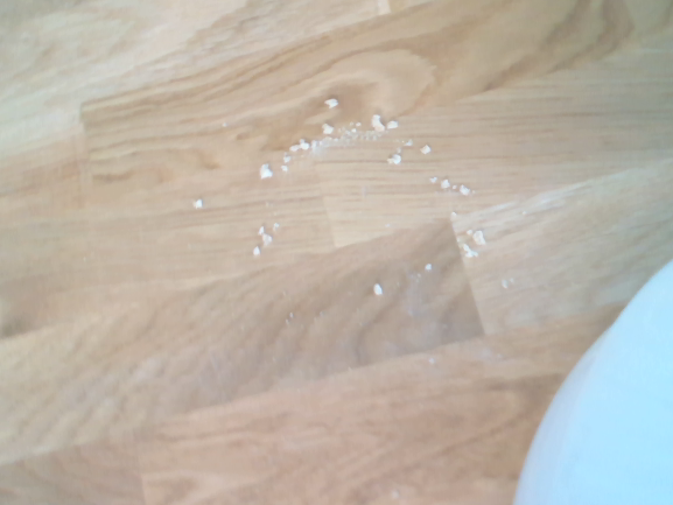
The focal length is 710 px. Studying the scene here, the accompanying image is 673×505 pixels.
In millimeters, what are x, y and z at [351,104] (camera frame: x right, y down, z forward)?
(6, -62, 294)

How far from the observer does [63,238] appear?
0.297 metres

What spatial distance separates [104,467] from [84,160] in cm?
12.7

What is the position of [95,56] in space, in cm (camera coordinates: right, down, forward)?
(-10.7, -8.7, 31.6)

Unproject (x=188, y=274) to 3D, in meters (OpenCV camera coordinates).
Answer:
(-0.060, 0.009, 0.286)

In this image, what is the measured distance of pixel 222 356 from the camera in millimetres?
277

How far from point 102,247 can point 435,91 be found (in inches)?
5.98

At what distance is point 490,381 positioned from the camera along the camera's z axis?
0.856ft

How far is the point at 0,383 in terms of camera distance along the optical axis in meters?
0.287

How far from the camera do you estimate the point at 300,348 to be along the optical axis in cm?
27.3

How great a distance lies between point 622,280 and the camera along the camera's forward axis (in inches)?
10.36

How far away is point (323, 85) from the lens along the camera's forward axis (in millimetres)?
297

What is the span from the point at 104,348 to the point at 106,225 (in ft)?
0.167

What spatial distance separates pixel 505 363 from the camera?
0.262m

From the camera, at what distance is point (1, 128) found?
0.313 m

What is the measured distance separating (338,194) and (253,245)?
4.0cm

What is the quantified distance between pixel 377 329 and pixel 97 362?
11.2 centimetres

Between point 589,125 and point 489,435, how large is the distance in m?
0.126
